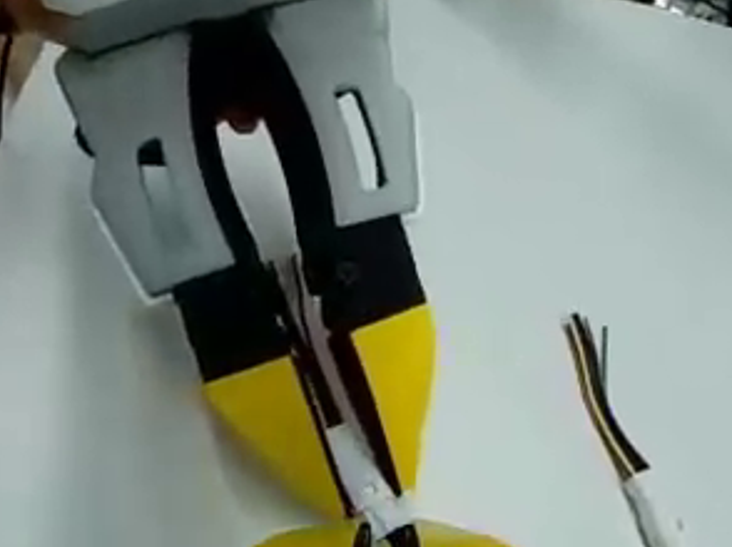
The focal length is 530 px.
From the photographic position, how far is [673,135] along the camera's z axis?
12.45 inches

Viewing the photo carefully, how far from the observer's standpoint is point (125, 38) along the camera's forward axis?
0.10 meters

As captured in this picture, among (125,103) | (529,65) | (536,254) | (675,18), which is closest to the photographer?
(125,103)

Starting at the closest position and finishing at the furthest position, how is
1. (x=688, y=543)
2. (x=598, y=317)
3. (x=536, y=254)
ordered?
(x=688, y=543)
(x=598, y=317)
(x=536, y=254)

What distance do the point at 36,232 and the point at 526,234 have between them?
216mm

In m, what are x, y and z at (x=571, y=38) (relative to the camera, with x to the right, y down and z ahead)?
(0.186, -0.217, 0.423)

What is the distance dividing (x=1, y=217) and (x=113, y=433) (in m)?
0.13

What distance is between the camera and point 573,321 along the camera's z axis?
188mm

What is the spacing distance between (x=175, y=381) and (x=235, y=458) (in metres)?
0.03

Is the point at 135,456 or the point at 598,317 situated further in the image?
the point at 598,317

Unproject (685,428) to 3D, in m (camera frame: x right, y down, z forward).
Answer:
(0.117, 0.056, 0.161)

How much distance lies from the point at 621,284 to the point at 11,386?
9.54 inches

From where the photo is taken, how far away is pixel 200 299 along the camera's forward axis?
113mm

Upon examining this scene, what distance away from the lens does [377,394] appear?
12.3 centimetres

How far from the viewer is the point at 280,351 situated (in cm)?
11.5

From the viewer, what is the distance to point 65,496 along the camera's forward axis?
128 mm

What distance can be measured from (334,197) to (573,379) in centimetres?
11.0

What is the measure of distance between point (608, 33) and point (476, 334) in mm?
436

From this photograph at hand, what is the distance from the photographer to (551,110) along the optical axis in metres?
0.31

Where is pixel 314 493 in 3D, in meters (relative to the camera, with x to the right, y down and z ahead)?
(-0.013, 0.054, 0.120)

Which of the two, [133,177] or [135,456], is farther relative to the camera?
[135,456]

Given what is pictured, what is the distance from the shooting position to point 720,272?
22.3 cm

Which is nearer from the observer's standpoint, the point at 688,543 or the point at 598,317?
the point at 688,543
